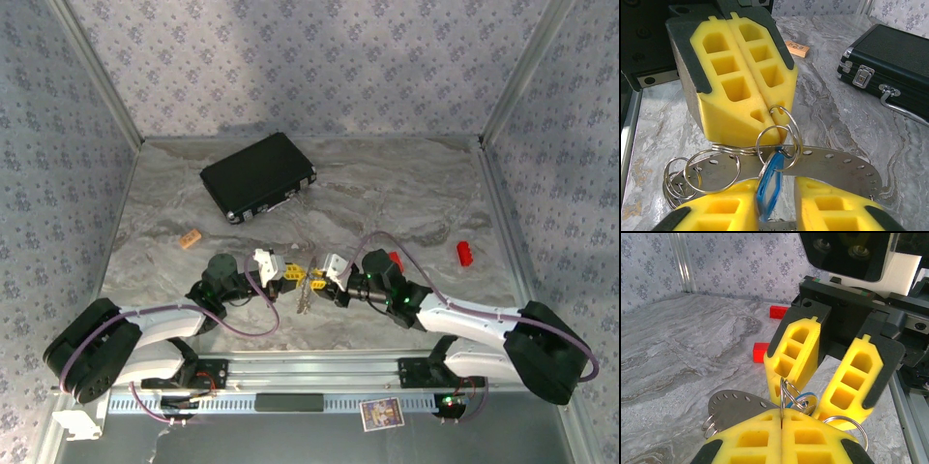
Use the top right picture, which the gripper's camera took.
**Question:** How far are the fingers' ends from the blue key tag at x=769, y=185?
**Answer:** 0.5 inches

